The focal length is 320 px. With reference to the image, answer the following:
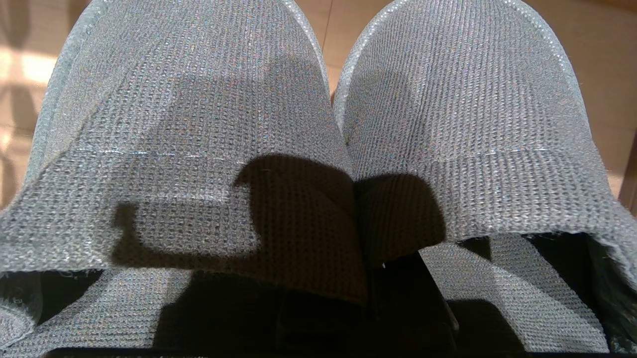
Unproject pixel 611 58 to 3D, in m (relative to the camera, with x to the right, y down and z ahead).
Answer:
(0.474, -0.197, 0.513)

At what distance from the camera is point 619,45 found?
51.1 cm

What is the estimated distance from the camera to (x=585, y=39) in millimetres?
509

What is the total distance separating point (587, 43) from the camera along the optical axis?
50.9cm

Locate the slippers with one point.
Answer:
(318, 125)

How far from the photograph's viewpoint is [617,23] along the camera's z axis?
507 mm

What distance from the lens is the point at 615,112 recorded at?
20.57 inches

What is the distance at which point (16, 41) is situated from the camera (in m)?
0.487

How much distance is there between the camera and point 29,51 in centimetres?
48.9

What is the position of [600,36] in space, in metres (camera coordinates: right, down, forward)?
(0.452, -0.231, 0.509)

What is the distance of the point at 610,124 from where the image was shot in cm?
52.4
